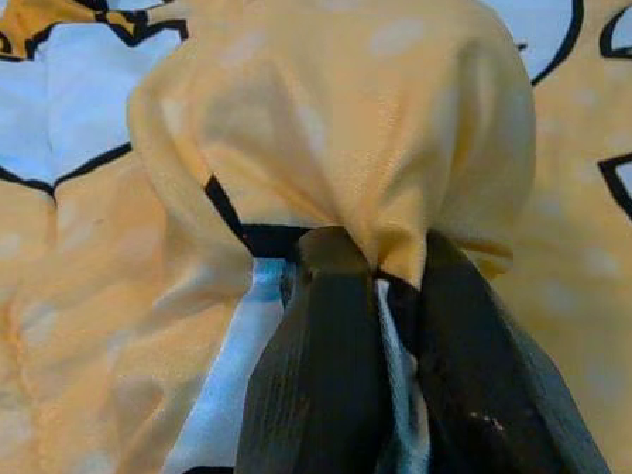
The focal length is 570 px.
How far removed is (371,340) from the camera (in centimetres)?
6.3

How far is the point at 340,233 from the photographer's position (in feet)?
0.316

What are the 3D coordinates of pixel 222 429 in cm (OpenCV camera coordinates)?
(-1.6, 3.2, 9.8)

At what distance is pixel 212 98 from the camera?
0.112 metres

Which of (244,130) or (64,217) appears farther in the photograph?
(64,217)

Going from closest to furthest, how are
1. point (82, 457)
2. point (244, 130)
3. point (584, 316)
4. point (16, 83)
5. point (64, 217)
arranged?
point (244, 130)
point (82, 457)
point (584, 316)
point (64, 217)
point (16, 83)

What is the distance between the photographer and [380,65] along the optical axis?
9.5 centimetres

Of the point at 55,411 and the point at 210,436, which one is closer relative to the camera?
the point at 210,436

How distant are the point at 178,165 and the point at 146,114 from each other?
1.7 cm

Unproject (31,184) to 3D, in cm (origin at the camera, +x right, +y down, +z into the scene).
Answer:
(-10.7, -2.0, 21.8)

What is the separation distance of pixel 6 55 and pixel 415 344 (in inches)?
10.90

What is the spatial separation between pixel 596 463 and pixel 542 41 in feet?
0.824

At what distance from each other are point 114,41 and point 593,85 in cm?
21.8

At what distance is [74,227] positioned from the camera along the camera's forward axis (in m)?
0.199

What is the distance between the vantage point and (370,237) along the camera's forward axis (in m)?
0.088

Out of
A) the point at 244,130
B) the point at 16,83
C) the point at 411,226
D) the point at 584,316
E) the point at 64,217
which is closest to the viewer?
the point at 411,226

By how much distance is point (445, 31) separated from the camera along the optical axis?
0.095 meters

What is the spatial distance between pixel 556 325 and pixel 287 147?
0.103m

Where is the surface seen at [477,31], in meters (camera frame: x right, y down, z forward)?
(0.028, -0.035, 0.096)

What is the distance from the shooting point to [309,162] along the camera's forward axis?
0.098 meters

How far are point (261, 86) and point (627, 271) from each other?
0.431 feet

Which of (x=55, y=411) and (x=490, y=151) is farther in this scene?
(x=55, y=411)

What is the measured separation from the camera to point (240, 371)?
0.102 metres
